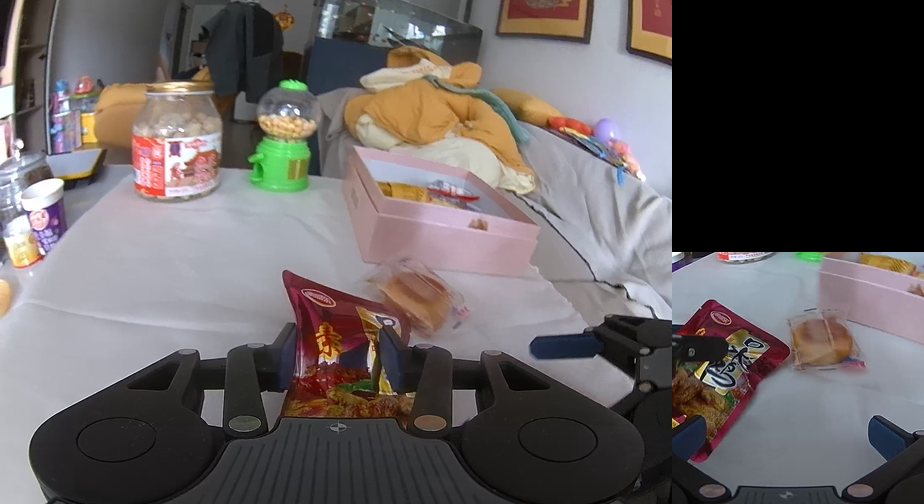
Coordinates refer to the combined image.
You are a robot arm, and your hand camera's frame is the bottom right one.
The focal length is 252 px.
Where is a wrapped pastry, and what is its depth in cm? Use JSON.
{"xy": [821, 341], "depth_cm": 21.3}
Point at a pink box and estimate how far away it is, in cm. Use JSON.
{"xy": [910, 309], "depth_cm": 22.0}
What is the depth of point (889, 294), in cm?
22.5
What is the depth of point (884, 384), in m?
0.197
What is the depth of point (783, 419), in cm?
17.8
